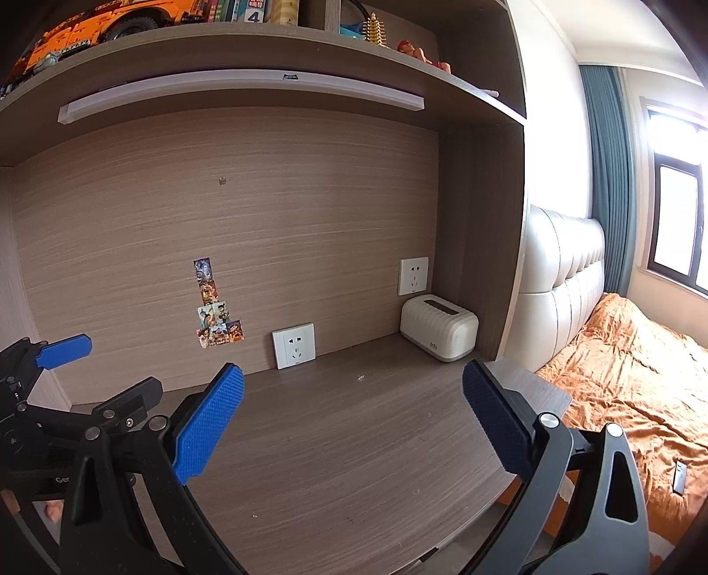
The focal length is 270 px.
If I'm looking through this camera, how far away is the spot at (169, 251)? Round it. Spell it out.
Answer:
Thirty-six centimetres
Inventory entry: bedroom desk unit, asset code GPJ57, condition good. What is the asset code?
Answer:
GPJ57
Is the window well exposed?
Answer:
No, the window is very bright and its view is washed out to white.
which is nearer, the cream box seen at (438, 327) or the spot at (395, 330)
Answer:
The cream box seen at (438, 327)
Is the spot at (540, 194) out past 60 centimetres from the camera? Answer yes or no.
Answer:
Yes
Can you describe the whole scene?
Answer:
A mostly empty wood-finish desk sits under a shelf holding an orange model vehicle and other small items, with stickers and power outlets on the back panel. To the right is a bed with orange bedding and a padded white headboard, near a window with a blue-green curtain. Black gripper parts with blue pads reach in from the lower edges.
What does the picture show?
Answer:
A wide-angle view of a wood-finish desk with shelving above it, beside a bed in a bedroom, with black and blue gripper parts in the foreground.
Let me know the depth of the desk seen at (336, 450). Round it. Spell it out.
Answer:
Thirty-four centimetres
